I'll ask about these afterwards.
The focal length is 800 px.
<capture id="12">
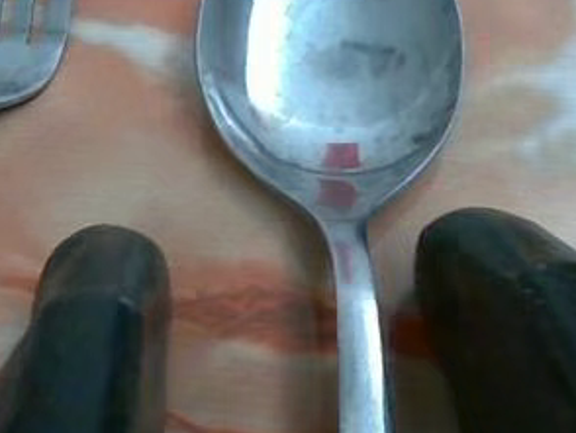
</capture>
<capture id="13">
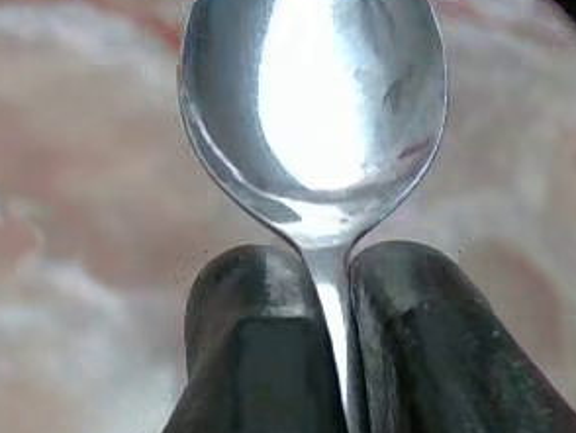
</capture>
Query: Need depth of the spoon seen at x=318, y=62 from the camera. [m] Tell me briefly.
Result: 0.118 m, roughly.
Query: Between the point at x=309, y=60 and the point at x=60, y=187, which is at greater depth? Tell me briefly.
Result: It would be the point at x=60, y=187.
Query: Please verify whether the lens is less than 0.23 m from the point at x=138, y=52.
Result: no
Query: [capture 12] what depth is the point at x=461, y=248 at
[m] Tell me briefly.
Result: I'd estimate 0.093 m.
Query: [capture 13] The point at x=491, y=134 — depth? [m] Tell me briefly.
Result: About 0.362 m.
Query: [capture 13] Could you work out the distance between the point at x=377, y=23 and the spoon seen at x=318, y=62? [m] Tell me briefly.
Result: It comes to 0.011 m.
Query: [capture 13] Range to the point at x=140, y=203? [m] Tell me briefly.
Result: The depth is 0.277 m.
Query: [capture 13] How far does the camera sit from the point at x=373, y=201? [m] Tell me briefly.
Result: 0.115 m.
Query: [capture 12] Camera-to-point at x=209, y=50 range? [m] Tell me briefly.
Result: 0.111 m or so.
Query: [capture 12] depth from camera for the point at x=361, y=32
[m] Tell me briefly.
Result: 0.123 m from the camera.
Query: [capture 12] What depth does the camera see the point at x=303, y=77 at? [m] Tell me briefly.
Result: 0.117 m, roughly.
